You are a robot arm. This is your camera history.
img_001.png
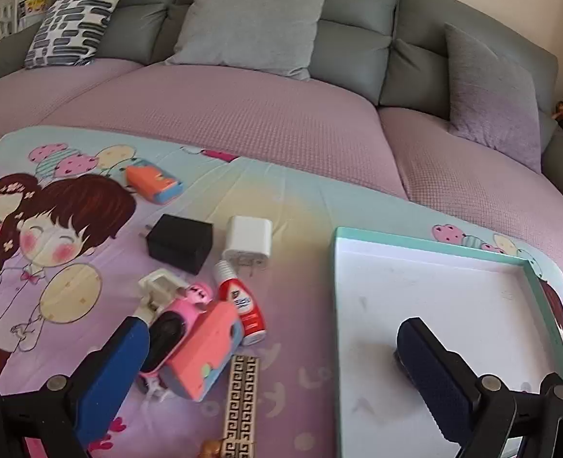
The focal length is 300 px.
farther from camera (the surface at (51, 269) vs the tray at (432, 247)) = The tray at (432, 247).
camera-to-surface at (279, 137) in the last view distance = 47.1 cm.
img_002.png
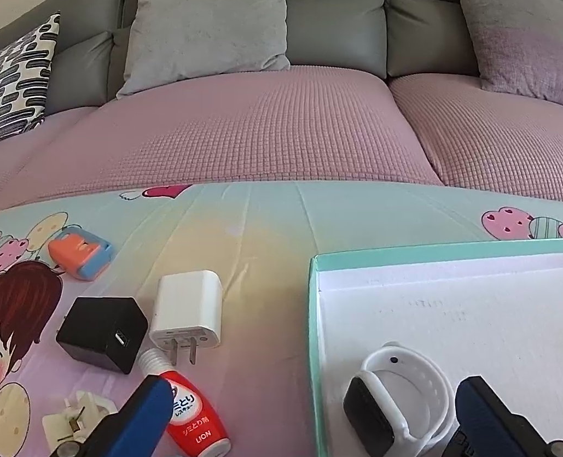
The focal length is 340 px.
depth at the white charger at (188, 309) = 18.7 cm.
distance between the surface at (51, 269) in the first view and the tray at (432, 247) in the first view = 39.2 cm.
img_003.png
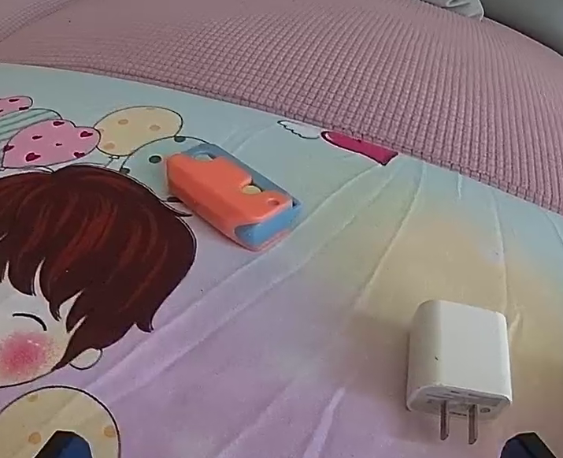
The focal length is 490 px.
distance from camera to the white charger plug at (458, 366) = 17.4 cm.
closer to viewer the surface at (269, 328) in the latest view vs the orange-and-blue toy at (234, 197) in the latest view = The surface at (269, 328) in the latest view.
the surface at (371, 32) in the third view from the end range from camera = 79.5 cm.
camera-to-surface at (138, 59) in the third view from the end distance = 85.8 cm.
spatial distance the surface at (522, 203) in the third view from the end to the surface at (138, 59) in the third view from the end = 123.5 cm.
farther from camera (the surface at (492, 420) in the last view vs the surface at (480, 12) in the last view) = The surface at (480, 12) in the last view.
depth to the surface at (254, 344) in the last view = 19.7 cm.
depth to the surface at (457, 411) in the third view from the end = 6.1 cm.
